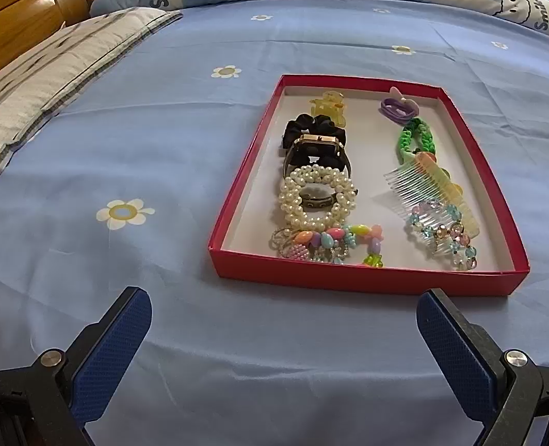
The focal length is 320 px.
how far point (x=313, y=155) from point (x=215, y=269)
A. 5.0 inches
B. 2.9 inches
A
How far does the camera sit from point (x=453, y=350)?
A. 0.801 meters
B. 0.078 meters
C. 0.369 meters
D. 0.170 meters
B
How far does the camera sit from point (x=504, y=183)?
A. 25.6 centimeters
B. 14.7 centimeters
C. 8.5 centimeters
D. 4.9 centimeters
A
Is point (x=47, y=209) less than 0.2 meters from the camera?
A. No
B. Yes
A
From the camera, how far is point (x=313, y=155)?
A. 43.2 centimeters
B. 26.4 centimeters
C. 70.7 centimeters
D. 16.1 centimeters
B
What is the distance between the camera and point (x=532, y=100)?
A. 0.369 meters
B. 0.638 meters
A
